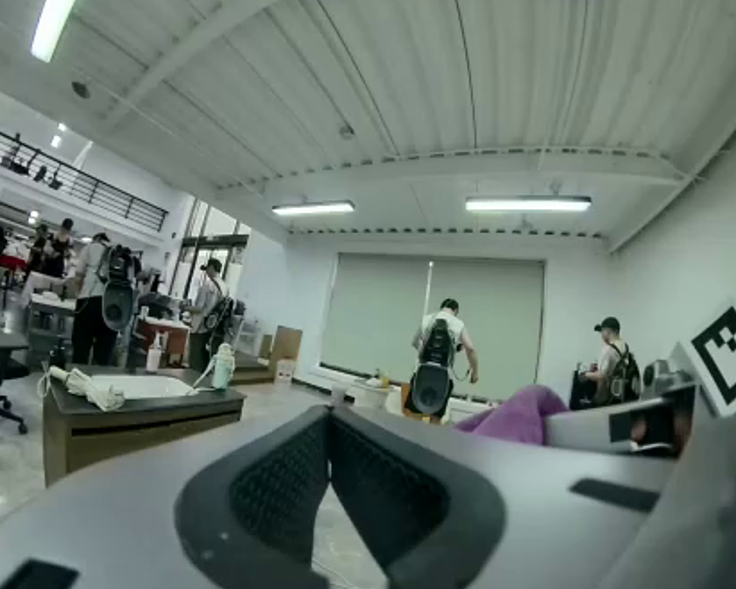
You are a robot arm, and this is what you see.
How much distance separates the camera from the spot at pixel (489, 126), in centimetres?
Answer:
That's 193.5 centimetres.
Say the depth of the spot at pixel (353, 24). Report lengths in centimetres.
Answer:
I'd estimate 117.8 centimetres.
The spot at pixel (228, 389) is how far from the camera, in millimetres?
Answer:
I'd say 1200 millimetres.
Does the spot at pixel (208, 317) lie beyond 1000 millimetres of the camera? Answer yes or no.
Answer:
Yes.
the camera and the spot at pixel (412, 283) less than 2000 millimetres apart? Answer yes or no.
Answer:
No.
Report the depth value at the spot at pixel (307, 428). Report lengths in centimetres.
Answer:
Estimated at 9.4 centimetres.
